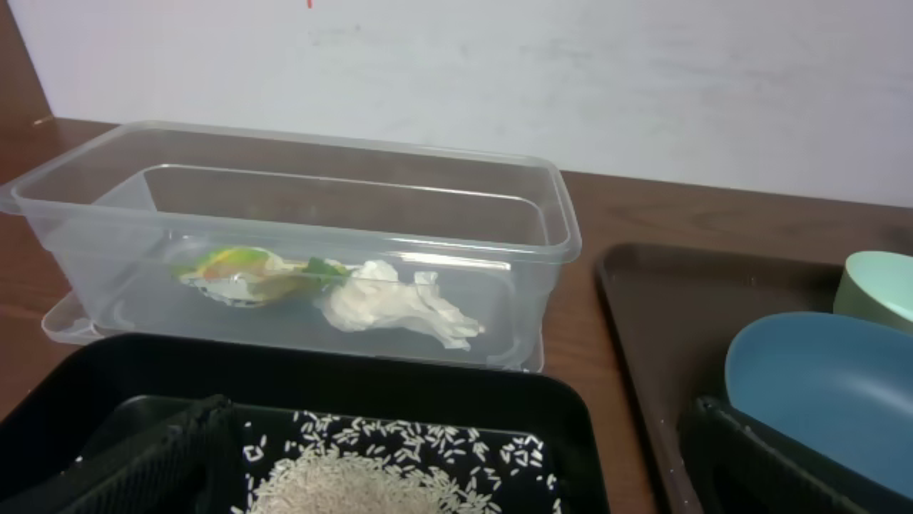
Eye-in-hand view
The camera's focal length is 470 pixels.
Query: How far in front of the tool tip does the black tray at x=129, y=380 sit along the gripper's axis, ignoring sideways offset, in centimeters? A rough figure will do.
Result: 13
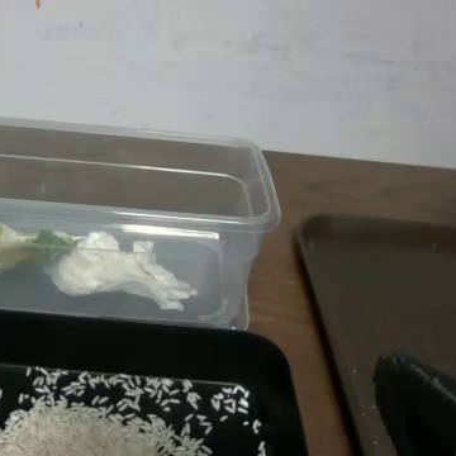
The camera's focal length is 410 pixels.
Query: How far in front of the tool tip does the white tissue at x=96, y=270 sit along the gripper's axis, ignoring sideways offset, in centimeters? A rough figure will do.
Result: 17
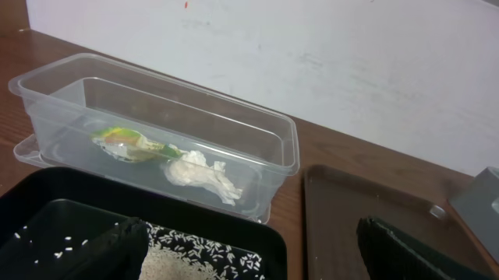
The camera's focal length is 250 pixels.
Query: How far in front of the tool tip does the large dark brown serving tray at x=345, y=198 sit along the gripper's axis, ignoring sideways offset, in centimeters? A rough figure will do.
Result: 27
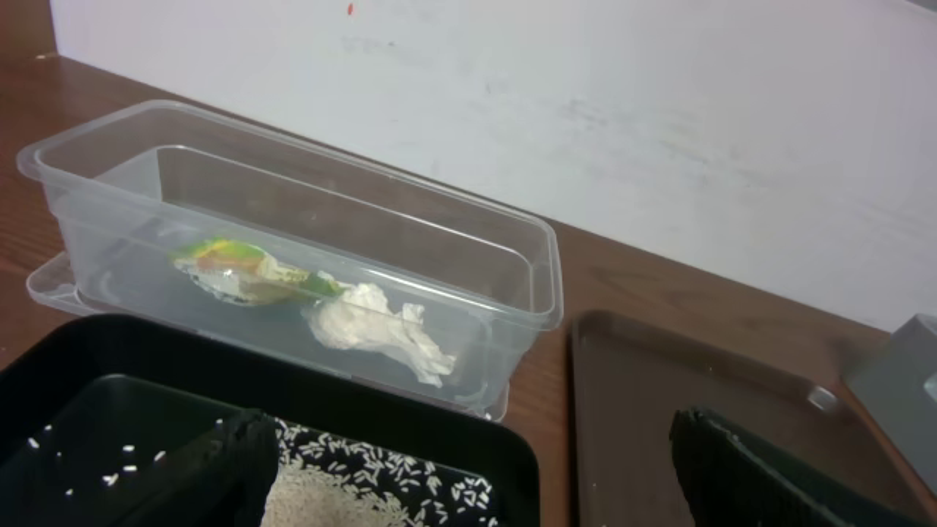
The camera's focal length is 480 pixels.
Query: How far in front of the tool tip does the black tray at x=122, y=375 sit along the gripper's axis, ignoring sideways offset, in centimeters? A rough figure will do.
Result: 14
